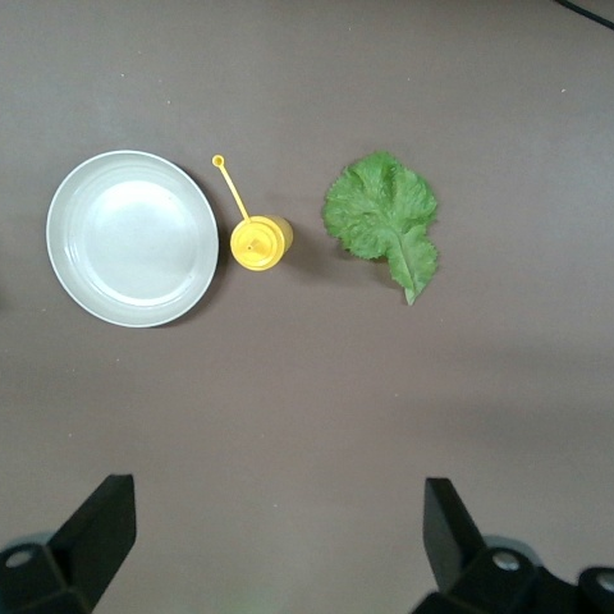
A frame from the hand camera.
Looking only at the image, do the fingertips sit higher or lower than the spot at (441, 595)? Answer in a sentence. In the image, the fingertips appear higher than the spot at (441, 595).
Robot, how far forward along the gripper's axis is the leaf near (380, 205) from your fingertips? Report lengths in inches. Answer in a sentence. The remaining forward travel before the fingers are even with the leaf near (380, 205) is 15.8 in.
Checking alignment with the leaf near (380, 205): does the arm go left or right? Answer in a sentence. To grasp the leaf near (380, 205), the jaws have to slide right.
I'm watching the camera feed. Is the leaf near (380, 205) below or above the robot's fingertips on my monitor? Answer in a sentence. In the photo, the leaf near (380, 205) is above the robot's fingertips.
